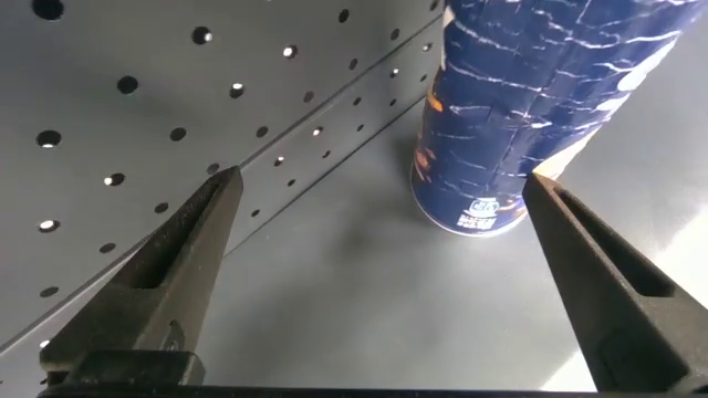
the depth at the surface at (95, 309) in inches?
2.9

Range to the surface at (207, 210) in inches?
4.0

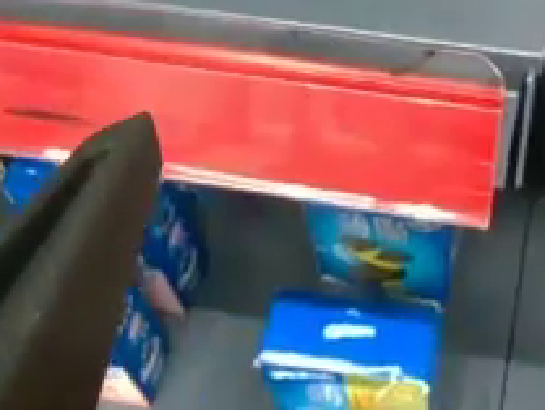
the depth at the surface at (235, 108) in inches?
9.3

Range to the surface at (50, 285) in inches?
3.7

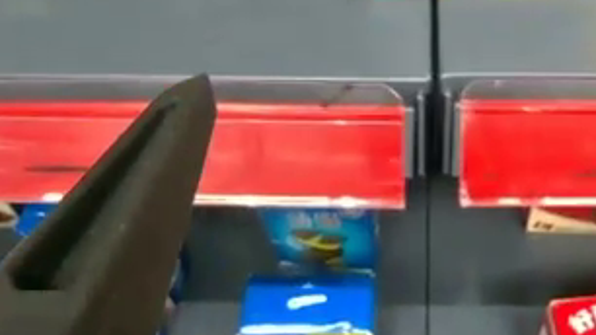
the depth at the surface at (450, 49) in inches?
9.1

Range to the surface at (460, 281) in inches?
25.0

